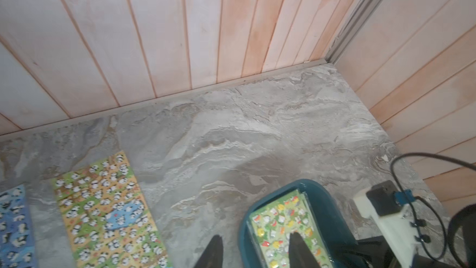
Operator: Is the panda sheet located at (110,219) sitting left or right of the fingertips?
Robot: left
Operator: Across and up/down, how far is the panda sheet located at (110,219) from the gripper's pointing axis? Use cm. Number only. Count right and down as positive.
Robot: (-21.3, 13.2)
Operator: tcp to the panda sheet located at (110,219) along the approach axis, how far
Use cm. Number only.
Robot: 12.5
